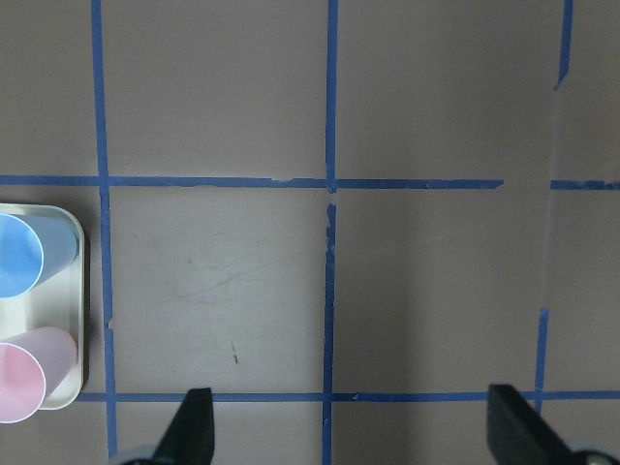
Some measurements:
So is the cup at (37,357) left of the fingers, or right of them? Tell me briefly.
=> Easy: left.
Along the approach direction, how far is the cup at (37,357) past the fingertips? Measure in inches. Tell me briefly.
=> Approx. 9.4 in.
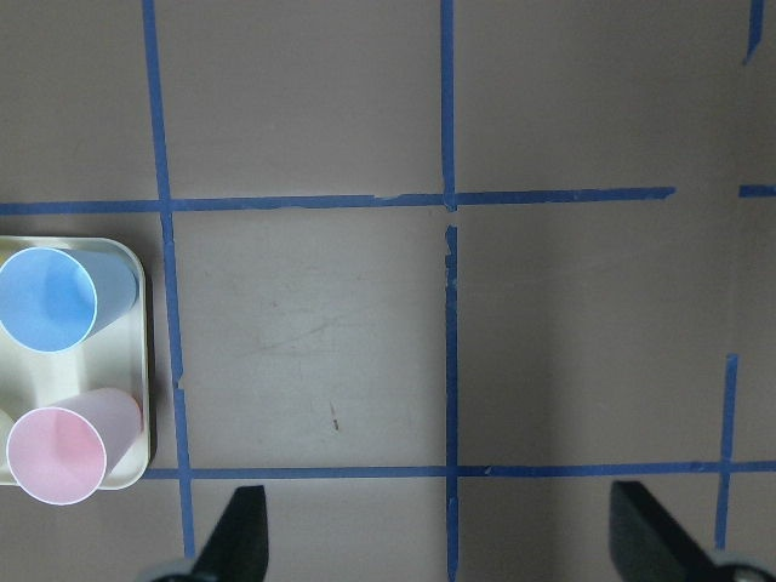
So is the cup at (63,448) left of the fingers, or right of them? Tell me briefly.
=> Easy: left.
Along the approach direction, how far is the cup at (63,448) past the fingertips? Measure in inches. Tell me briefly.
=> Approx. 11.5 in.
